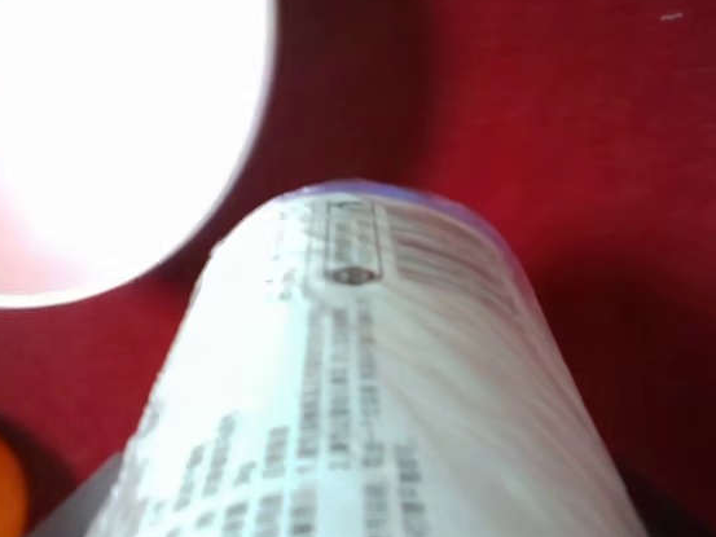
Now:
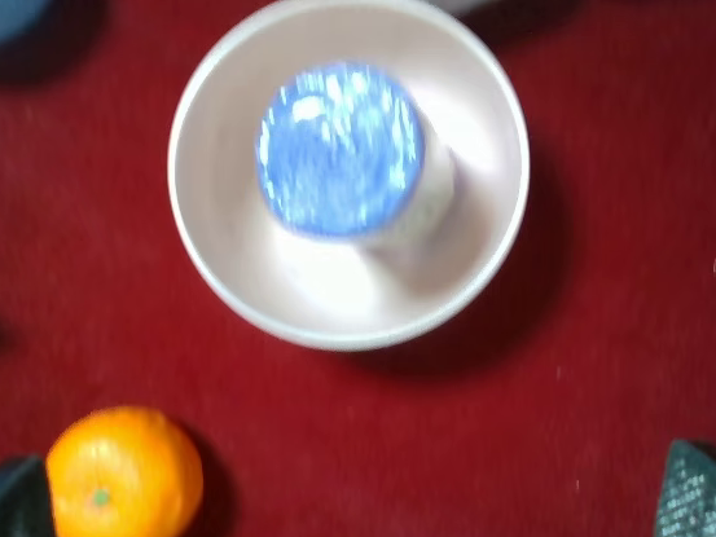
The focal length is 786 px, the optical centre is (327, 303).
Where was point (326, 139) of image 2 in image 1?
out of view
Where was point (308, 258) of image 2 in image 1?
[44, 152]
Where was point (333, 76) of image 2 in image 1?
out of view
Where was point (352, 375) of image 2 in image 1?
[167, 303]
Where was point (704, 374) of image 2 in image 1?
[665, 195]
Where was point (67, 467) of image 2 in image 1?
out of view
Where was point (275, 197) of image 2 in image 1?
out of view
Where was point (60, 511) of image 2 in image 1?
out of view
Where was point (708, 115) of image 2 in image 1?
out of view
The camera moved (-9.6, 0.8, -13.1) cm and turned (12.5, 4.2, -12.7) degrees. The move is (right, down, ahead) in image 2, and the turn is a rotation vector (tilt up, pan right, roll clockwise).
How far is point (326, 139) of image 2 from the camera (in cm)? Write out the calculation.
Same point in image 1: out of view, so can't triangulate
Depth by eye: about 27.3 cm
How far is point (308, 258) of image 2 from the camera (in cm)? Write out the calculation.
Same point in image 1: (44, 152)
Lens distortion: small
Corrected for the turn = (44, 152) rotated by (-12.5, -4.2, 12.7) degrees = (8, 258)
Disparity in x = 8 - 308 = -300 px
Pixels from centre = 8 - 327 = -319 px
Depth = (focal length * move right - pixels from centre * move ahead) / disparity = (786 * (-9.6) - (-319) * (-13.1)) / (-300) = (-7545.6 - 4178.9) / (-300) = -11724.5 / (-300) = 39.1 cm
